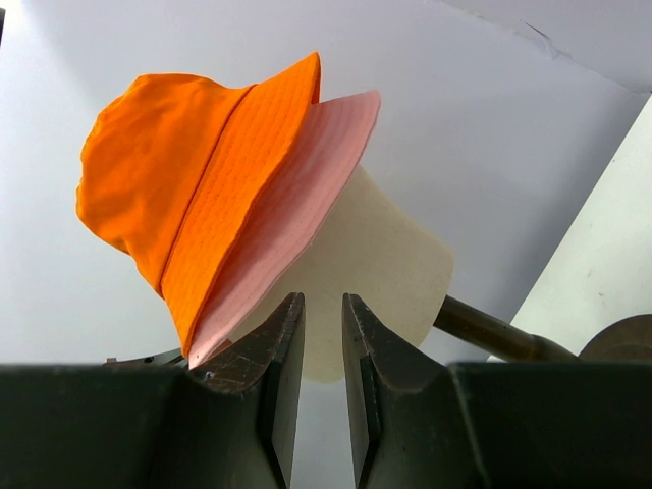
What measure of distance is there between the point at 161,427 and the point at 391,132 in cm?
61.3

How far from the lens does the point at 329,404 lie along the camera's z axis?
28.45 inches

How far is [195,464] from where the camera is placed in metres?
0.041

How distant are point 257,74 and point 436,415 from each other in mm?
645

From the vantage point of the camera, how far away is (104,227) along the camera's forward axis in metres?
0.294

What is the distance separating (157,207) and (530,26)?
1.727ft

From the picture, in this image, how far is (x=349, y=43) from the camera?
584 mm

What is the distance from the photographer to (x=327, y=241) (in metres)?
0.269

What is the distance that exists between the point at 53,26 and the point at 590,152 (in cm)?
83.4

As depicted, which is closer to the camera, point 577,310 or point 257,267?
point 257,267

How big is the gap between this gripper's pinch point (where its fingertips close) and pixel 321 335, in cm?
14.5

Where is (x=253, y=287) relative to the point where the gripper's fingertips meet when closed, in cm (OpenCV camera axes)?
(-3.9, 0.8, 9.0)

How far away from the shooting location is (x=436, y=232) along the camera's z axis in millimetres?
632

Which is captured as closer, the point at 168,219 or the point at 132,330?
the point at 168,219

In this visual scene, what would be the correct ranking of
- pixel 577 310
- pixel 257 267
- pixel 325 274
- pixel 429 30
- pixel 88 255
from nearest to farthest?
pixel 257 267 < pixel 325 274 < pixel 577 310 < pixel 429 30 < pixel 88 255

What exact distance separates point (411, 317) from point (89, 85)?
633mm

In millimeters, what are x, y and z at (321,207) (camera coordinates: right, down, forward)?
(-1, -21, 236)

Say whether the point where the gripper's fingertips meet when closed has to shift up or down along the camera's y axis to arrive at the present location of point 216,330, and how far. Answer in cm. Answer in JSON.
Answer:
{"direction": "down", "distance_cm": 3.6}

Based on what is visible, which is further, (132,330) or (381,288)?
(132,330)

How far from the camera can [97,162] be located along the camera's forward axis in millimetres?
277

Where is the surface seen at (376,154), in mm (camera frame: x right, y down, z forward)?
(81, -136, 617)

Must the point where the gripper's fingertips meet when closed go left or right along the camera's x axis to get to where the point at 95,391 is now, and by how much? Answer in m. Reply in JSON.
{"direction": "left", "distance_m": 0.016}

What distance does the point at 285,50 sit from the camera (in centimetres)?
59.7

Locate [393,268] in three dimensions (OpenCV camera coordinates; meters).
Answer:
(0.050, 0.018, 0.287)

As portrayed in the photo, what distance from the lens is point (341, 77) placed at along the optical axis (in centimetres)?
59.7

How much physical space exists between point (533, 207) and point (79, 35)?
0.744 meters

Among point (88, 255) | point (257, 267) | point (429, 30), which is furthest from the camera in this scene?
point (88, 255)
